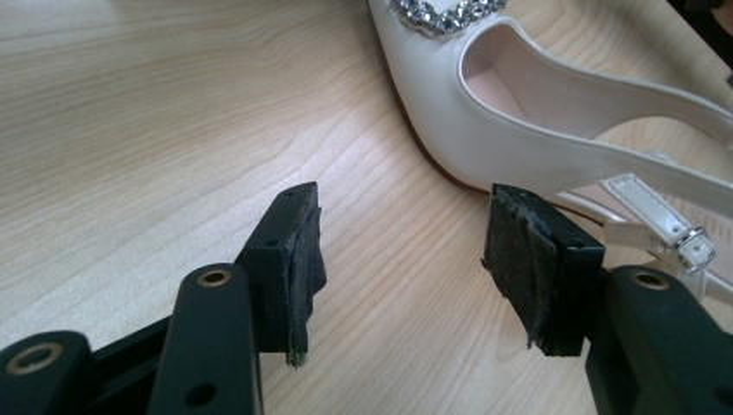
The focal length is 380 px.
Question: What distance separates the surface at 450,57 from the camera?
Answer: Somewhere near 6.6 in.

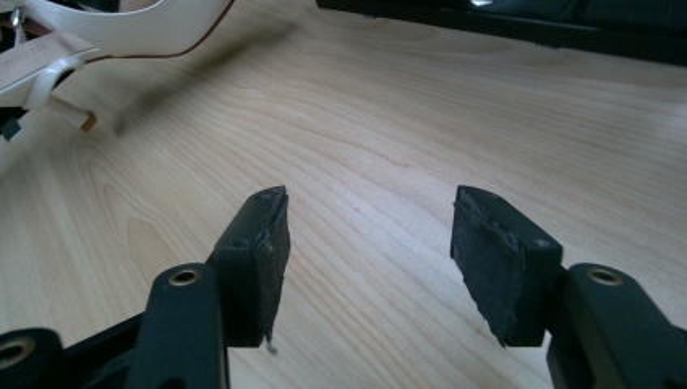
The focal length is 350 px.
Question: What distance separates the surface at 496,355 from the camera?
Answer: Somewhere near 5.0 in.

